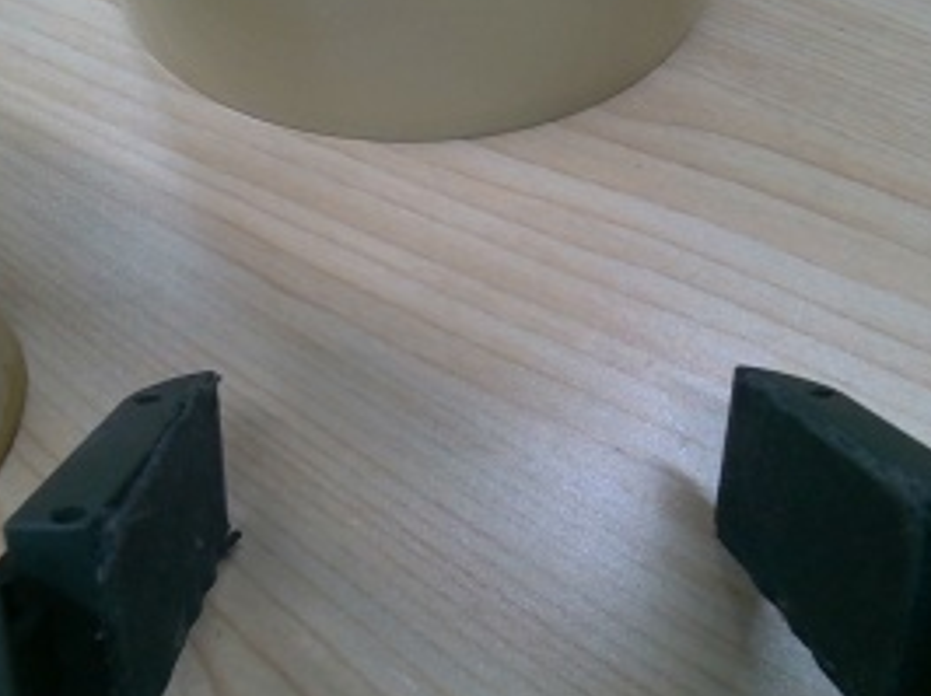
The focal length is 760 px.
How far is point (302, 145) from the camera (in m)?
0.14
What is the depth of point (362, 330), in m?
0.12
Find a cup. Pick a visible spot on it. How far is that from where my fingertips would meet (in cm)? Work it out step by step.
Where the fingertips would meet: pixel (468, 407), depth ≈ 11.2 cm
Cup: pixel (379, 40), depth ≈ 12.4 cm
Ahead = object depth − fingertip depth = 12.4 − 11.2 = 1.2 cm
Right of the fingertips ≈ -1.3 cm
Down from the fingertips ≈ -5.9 cm
Straight-line distance = √(ahead² + right² + down²) = √(1.2² + (-1.3)² + (-5.9)²) = 6.2 cm
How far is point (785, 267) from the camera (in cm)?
12.9
